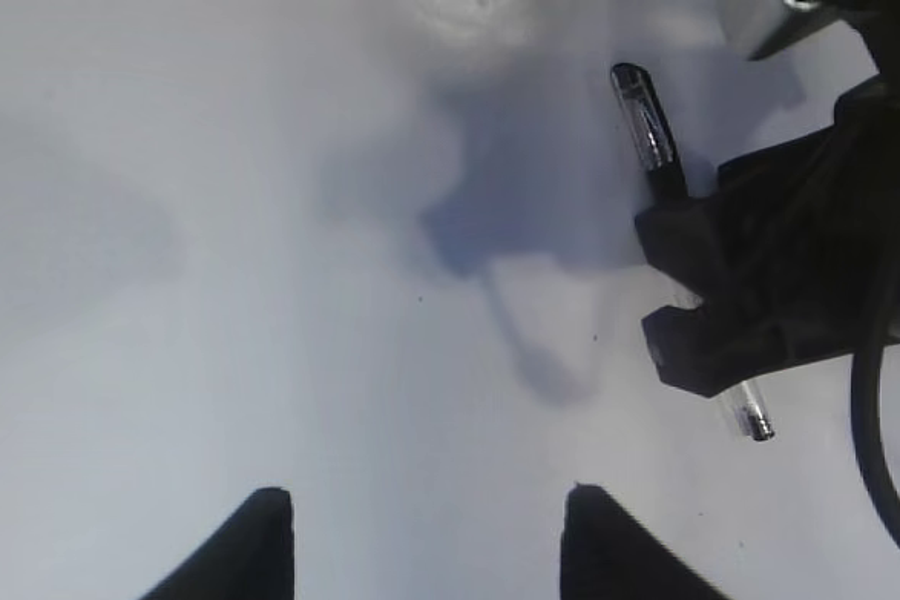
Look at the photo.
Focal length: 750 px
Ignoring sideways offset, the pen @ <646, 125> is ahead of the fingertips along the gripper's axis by 0.18 metres.
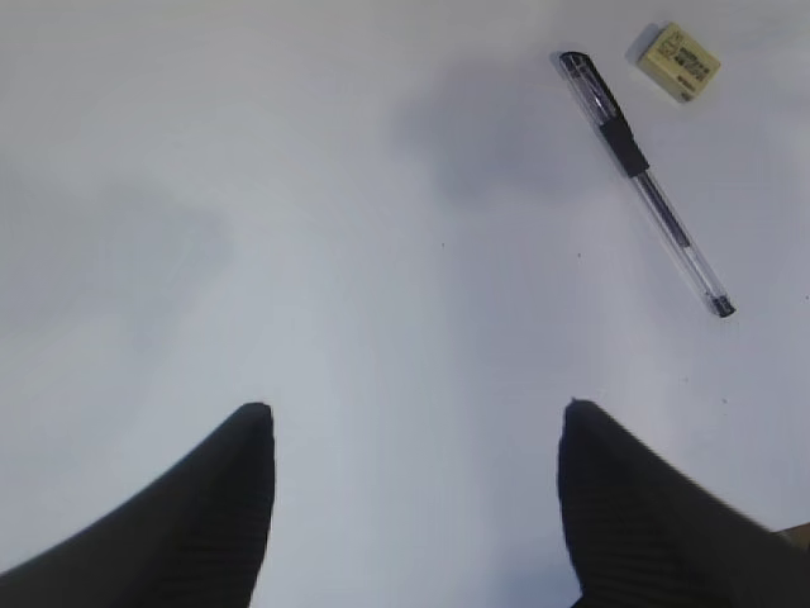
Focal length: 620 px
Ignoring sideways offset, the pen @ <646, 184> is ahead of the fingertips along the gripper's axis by 0.21 metres.
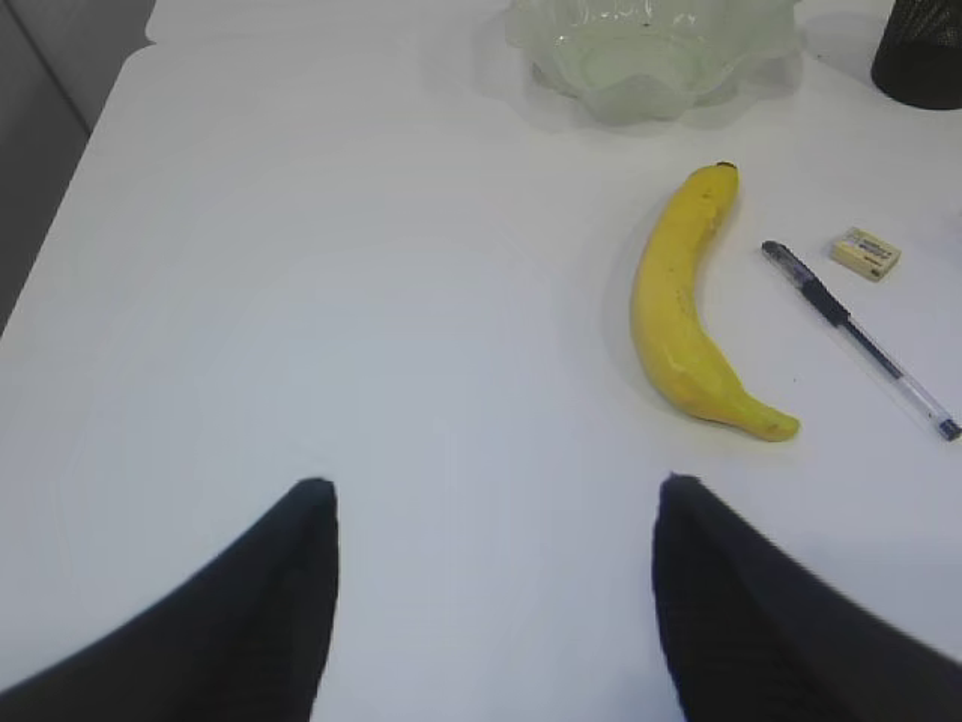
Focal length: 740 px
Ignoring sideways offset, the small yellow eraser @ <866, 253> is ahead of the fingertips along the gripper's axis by 0.33 metres.
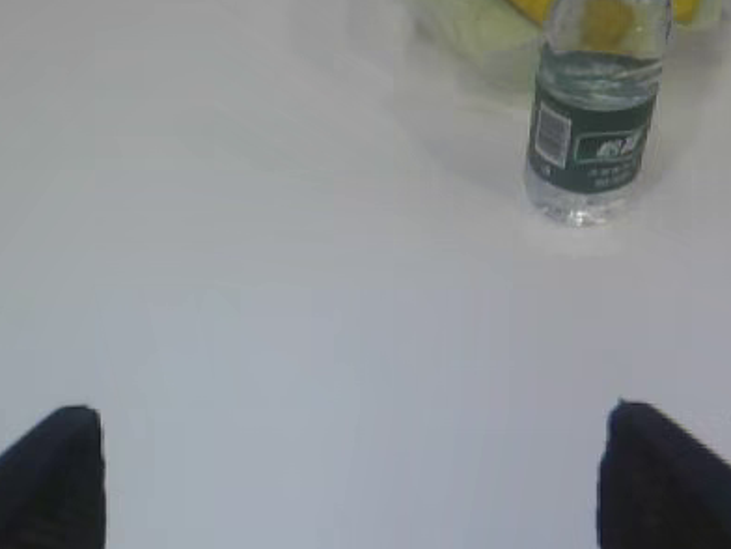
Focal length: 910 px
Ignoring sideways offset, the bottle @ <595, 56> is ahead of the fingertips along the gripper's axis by 0.33 metres.
